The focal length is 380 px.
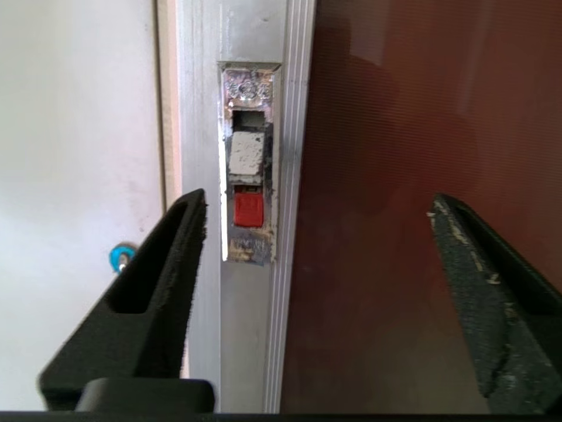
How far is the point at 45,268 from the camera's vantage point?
552 millimetres

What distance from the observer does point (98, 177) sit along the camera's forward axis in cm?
48.3

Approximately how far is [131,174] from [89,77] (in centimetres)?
11.8

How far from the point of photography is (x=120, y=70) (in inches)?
16.84

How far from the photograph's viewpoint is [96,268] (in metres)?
0.535

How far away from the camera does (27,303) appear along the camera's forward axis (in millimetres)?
582

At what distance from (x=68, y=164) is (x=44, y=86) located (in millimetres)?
95

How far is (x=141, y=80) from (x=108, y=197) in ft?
0.521

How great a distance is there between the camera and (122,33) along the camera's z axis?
412mm

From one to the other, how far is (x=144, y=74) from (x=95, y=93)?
6.9 centimetres

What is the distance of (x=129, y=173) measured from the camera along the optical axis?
47.3cm

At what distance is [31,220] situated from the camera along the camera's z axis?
1.724ft

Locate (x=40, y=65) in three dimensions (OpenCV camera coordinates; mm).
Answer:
(-280, -168, 443)

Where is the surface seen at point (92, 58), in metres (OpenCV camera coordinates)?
(-0.212, -0.171, 0.428)
